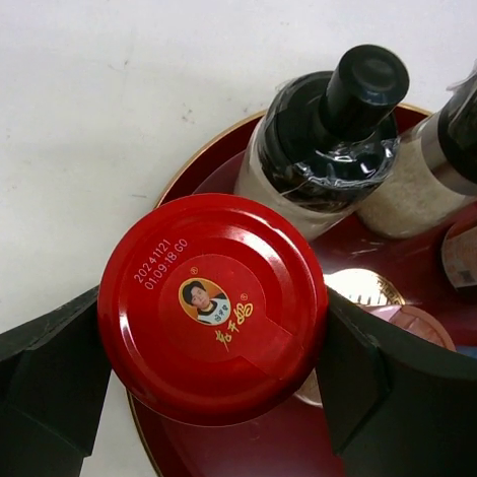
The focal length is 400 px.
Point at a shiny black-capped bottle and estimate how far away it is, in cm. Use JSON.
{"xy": [322, 146], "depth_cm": 15.5}
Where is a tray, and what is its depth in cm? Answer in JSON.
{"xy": [281, 448], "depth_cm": 24.1}
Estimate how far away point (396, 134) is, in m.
0.165
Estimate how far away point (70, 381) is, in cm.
10.2
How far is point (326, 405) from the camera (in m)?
0.123
